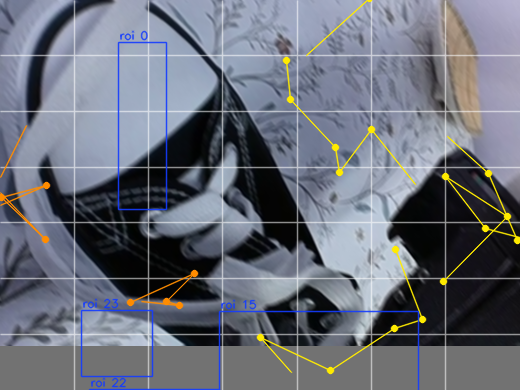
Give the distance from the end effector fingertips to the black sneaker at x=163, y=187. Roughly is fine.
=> 5 centimeters
